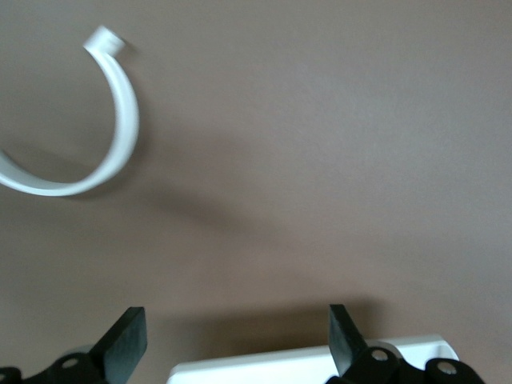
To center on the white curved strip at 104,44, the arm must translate left.
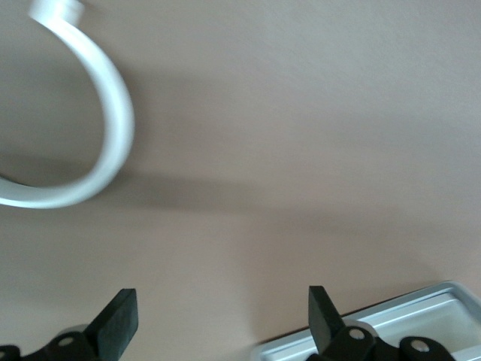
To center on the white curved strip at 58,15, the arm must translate left.
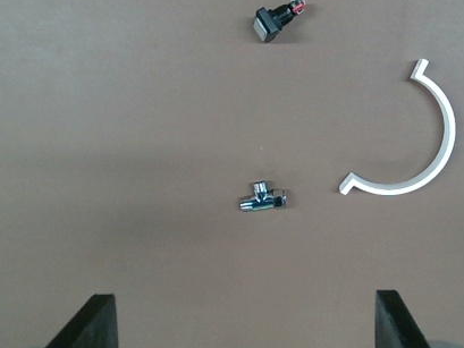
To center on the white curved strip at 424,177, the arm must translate right.
